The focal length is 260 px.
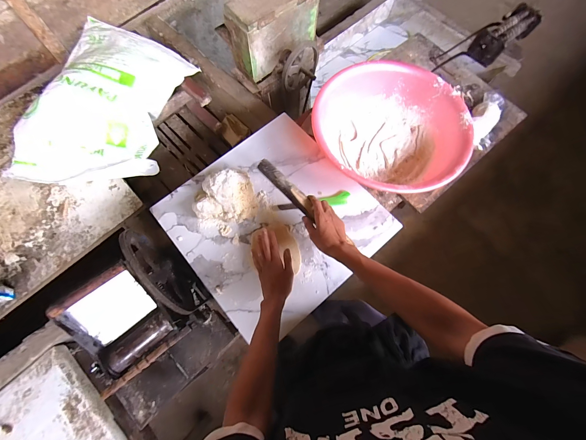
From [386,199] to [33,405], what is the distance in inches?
47.05

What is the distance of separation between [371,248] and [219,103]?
1.011m

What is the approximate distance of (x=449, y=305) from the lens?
38.2cm

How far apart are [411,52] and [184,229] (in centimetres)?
96.7

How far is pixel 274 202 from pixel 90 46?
982mm

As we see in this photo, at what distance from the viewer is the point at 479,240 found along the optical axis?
1.735m

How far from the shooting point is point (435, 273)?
1.818m

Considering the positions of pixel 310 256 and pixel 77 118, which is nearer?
pixel 310 256

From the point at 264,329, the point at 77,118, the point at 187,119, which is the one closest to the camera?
the point at 264,329

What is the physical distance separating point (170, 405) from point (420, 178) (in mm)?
1438

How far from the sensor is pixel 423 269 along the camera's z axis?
6.038ft

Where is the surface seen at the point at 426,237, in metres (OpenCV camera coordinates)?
(0.907, 0.118, 1.766)

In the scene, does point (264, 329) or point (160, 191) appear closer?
point (264, 329)

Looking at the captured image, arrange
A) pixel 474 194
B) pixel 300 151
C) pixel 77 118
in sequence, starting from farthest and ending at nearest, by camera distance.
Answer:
pixel 474 194, pixel 77 118, pixel 300 151

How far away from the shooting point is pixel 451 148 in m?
0.726

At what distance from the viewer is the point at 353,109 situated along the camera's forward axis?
0.817 metres

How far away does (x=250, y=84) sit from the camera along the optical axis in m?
1.064

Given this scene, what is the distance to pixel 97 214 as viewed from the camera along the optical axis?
36.38 inches

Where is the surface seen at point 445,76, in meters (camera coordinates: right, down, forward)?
(0.515, -0.483, 0.876)

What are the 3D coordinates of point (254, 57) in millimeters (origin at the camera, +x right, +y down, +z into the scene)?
(-144, -607, 963)

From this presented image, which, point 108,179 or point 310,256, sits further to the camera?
point 108,179

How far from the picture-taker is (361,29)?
196.0cm

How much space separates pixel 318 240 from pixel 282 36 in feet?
2.885
